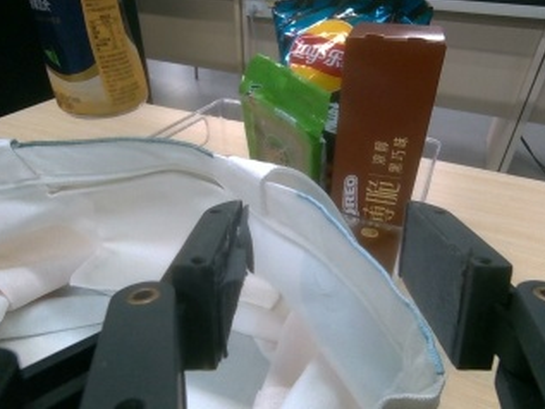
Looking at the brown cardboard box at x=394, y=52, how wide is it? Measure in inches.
2.1
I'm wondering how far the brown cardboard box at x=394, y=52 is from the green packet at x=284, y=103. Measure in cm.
8.7
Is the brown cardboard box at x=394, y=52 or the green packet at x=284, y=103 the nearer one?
brown cardboard box
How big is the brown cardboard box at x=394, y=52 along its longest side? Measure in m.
0.131
